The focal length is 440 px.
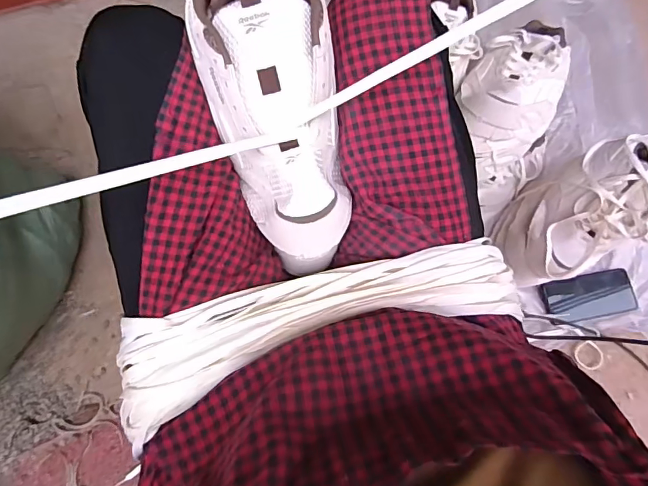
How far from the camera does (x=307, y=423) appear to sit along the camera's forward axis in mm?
256

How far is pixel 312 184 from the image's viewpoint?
0.36 meters

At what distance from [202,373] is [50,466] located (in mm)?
540

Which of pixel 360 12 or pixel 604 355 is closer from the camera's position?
pixel 360 12

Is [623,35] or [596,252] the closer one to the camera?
[596,252]

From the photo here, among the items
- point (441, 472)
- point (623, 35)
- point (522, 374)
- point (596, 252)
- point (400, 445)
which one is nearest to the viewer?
point (441, 472)

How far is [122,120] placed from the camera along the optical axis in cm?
35.0

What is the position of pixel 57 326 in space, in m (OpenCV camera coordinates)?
(-0.453, 0.142, 0.754)

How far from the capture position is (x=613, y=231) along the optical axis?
0.61m

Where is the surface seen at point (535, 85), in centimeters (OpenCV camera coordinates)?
(32.1, -23.9, 67.4)

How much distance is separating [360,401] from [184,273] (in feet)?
0.57

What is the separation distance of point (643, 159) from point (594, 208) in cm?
8.3

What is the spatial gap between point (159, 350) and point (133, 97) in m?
0.20

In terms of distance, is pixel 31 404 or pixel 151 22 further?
pixel 31 404

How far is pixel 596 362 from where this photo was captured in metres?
0.74

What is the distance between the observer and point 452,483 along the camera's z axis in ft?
0.63

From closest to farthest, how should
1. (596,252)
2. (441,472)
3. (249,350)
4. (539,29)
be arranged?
(441,472), (249,350), (596,252), (539,29)

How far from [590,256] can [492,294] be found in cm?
37.3

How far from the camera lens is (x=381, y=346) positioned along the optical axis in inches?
11.48

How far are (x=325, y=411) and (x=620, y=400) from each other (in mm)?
680

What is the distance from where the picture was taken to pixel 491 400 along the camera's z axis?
247 mm

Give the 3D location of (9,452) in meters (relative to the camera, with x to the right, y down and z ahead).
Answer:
(-0.489, 0.326, 0.690)

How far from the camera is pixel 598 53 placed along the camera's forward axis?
79.0 centimetres
